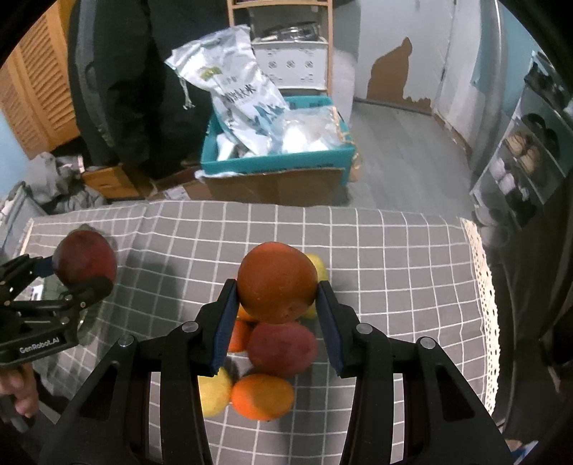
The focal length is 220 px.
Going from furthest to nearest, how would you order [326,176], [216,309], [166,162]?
[166,162] > [326,176] > [216,309]

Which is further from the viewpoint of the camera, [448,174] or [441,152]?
[441,152]

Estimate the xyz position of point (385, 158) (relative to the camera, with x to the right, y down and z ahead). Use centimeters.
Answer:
(53.7, -36.3, 96.4)

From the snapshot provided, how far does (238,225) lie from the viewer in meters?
0.331

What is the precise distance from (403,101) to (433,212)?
1.031 m

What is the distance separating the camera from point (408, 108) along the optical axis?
49.91 inches

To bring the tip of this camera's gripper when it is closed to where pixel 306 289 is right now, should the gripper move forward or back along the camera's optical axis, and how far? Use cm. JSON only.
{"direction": "back", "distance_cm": 2.3}

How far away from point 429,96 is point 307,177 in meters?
1.529

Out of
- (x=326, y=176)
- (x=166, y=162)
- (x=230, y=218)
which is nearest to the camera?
(x=230, y=218)

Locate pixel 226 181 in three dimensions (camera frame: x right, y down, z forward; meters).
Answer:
(-0.119, -0.118, 0.498)

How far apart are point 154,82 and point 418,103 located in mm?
1706

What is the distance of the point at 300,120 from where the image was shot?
0.456m

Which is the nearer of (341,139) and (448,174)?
(341,139)

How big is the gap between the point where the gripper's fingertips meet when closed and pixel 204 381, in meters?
0.146

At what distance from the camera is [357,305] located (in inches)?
10.69

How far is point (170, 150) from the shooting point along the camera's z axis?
690 millimetres

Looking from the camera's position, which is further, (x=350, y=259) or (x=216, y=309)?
(x=350, y=259)

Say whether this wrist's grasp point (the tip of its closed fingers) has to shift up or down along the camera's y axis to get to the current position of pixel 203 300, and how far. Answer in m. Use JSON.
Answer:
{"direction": "down", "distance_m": 0.060}

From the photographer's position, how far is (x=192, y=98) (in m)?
0.471

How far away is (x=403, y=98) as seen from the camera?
1210 millimetres

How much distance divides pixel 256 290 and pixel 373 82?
1.647 m

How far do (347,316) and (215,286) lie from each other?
0.806ft

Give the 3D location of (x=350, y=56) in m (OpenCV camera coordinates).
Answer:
(0.322, -0.770, 0.702)

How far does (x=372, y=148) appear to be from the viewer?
3.307 ft

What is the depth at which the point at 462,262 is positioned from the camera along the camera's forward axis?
258mm

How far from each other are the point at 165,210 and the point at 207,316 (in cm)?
31.8

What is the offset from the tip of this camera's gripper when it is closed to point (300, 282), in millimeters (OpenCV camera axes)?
(10, -12, -25)
